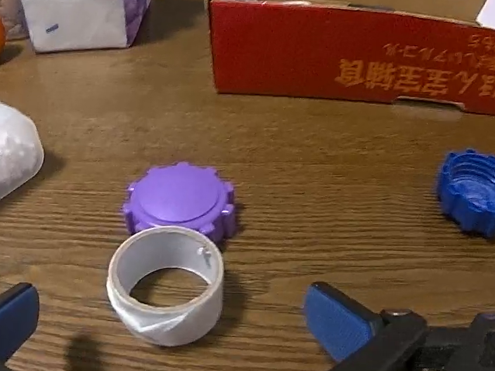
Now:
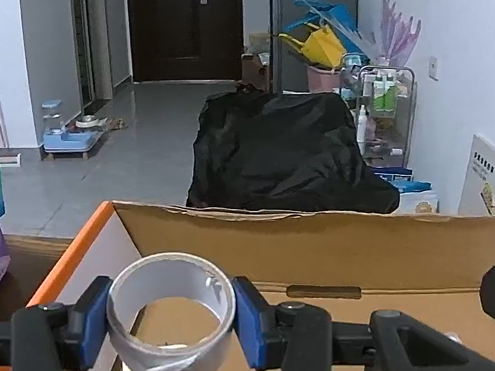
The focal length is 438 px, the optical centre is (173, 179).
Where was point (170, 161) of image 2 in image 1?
hidden
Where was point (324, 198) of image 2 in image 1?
hidden
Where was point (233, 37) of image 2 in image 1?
out of view
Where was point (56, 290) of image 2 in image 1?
out of view
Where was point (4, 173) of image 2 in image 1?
hidden
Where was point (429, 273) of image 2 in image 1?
[437, 5]
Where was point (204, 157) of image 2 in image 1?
out of view
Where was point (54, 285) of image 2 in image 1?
out of view
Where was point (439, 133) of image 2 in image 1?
out of view
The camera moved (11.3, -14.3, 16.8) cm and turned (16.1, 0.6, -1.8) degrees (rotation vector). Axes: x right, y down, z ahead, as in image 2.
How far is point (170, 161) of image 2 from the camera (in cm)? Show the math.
In image 1: hidden, so can't triangulate
Estimated depth ≈ 252.2 cm
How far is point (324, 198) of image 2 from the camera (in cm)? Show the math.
In image 1: hidden, so can't triangulate
Estimated depth ≈ 122.0 cm
